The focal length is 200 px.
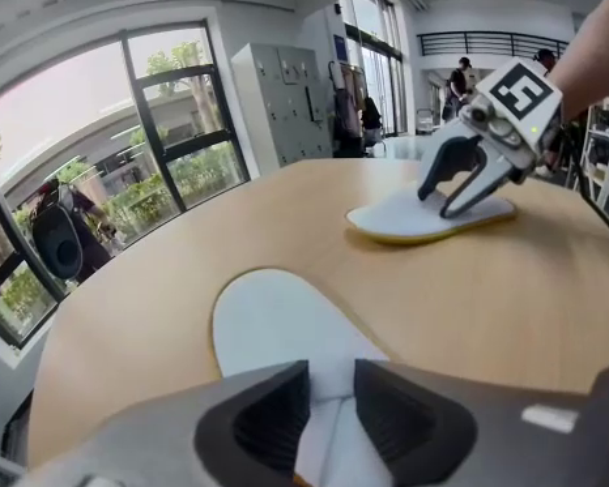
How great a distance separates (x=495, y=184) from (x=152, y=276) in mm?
478

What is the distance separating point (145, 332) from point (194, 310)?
0.065 m

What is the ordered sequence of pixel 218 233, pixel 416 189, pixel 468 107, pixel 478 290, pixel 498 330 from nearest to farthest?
pixel 498 330
pixel 478 290
pixel 468 107
pixel 416 189
pixel 218 233

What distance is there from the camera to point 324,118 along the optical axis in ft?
7.179

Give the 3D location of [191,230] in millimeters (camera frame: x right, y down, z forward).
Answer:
(-252, -33, 413)

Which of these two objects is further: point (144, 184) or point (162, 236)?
point (144, 184)

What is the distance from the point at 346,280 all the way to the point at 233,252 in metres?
0.172

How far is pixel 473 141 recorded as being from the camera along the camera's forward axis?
16.9 centimetres

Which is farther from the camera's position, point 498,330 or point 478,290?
point 478,290

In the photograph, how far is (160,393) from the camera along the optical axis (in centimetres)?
11.1

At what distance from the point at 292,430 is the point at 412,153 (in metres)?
3.895

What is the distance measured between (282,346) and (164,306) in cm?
17.7

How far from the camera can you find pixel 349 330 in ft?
0.392

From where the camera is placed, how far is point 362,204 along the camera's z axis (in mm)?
309

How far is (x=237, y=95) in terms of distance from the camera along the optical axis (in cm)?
182.7

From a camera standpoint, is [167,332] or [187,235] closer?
[167,332]

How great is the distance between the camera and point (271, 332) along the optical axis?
0.128 m

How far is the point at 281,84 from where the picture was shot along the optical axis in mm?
1695

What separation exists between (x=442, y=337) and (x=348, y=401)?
7.4cm

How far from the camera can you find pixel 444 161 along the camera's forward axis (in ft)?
0.665

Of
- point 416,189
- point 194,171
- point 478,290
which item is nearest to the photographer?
point 478,290

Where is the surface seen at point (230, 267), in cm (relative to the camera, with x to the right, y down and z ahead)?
(-9.3, 2.9, 24.1)

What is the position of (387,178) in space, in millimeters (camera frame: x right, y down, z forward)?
(179, -146, 402)
